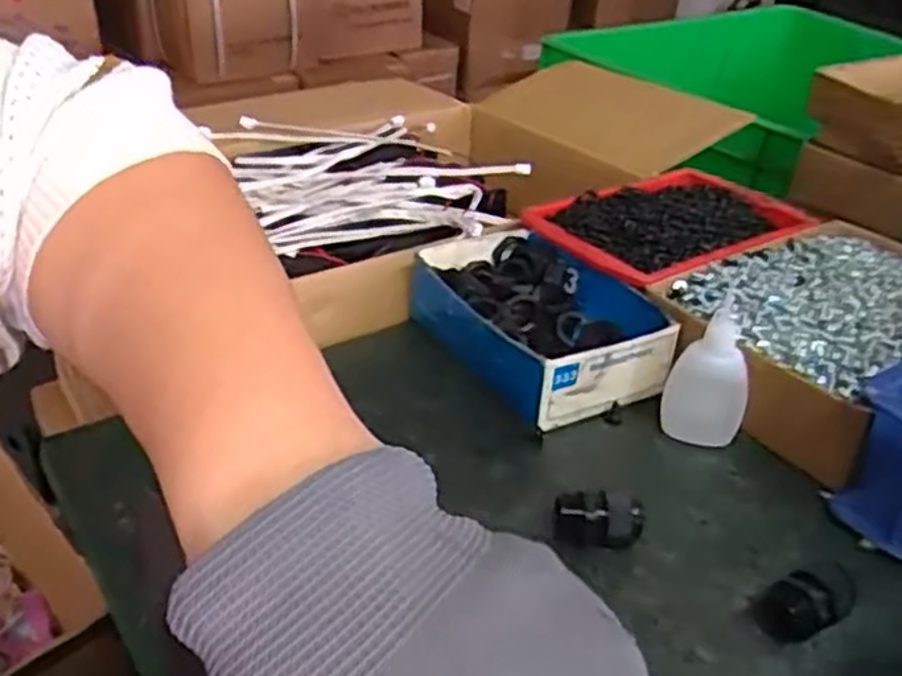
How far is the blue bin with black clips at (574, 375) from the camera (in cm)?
57.3
